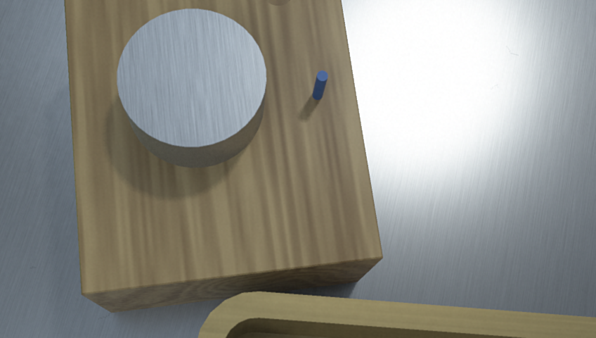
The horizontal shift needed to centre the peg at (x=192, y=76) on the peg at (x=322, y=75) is 46 millimetres.
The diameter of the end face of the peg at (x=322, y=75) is 4 millimetres.
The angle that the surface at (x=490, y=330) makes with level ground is 0 deg.
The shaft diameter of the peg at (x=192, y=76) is 51 millimetres.
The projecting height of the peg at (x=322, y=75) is 19 millimetres.
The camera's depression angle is 74 deg.
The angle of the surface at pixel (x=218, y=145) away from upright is 1 deg.
